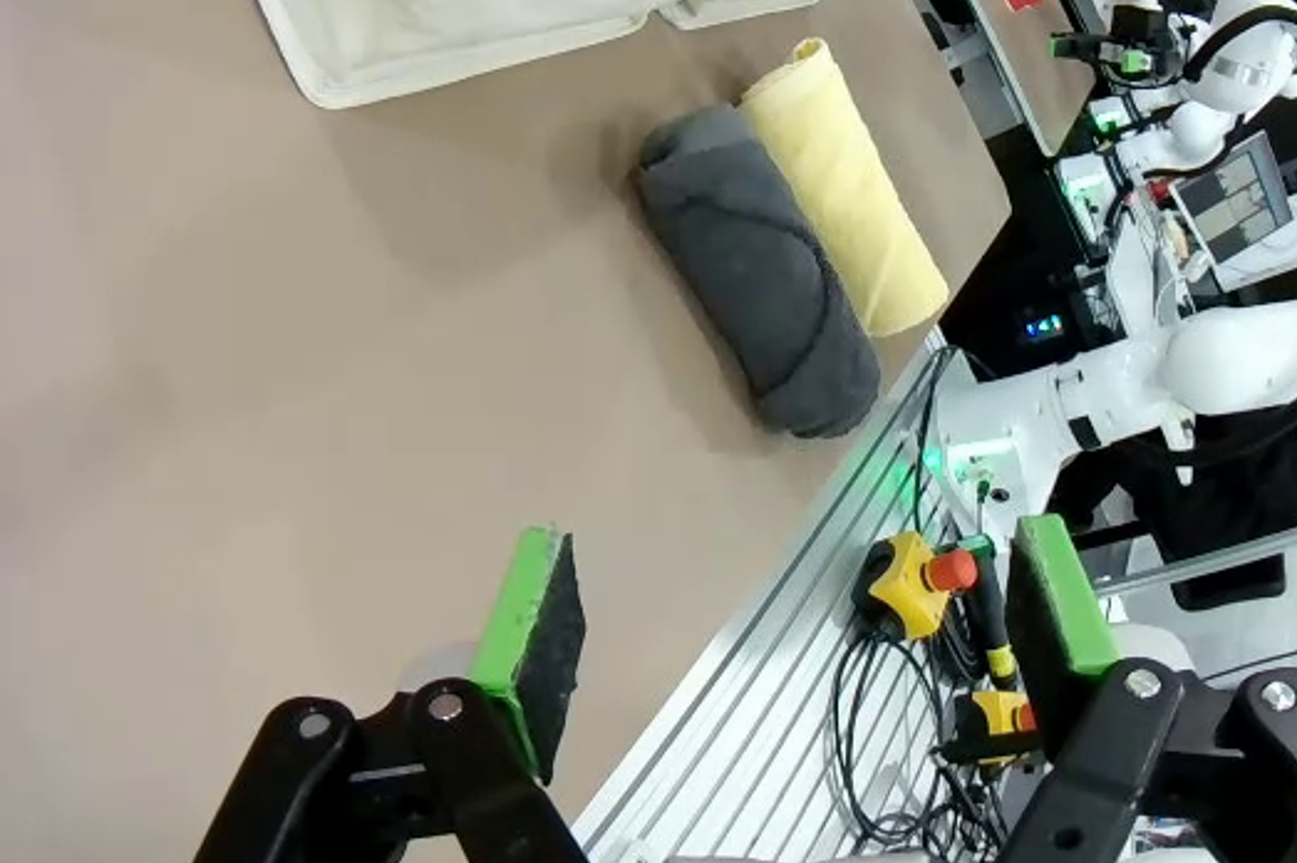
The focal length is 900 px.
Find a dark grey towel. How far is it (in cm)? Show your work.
Position in the image: (737, 234)
Edge pixels: (673, 124), (848, 429)
Apparent span = sqrt((848 - 673)^2 + (429 - 124)^2) = 352 px
Actual span: about 20.4 cm
Depth = focal length * actual span / apparent span = 900 * 20.4 / 352 = 52.2 cm
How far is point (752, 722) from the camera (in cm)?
65.4
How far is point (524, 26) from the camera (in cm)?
41.1
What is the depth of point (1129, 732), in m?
0.089
